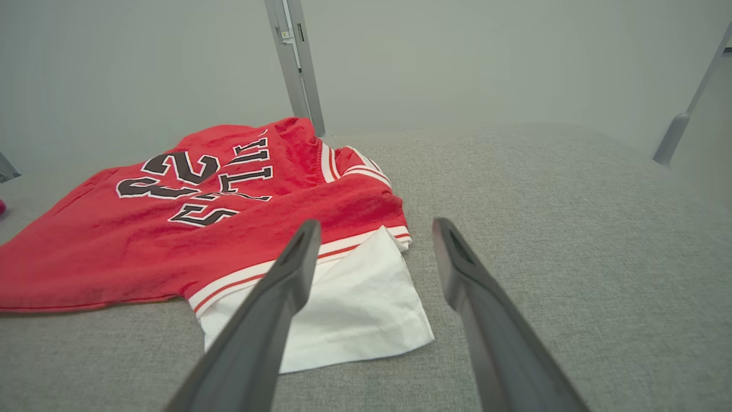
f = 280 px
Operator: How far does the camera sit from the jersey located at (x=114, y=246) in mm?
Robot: 230 mm
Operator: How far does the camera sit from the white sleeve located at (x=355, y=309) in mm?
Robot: 166 mm
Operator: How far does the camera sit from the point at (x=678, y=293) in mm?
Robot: 178 mm
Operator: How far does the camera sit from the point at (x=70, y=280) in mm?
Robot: 215 mm
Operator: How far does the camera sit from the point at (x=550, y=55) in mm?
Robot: 634 mm
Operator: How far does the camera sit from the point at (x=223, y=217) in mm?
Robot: 251 mm
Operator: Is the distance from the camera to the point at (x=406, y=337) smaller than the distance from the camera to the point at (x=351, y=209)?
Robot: yes
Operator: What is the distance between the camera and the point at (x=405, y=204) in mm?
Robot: 267 mm
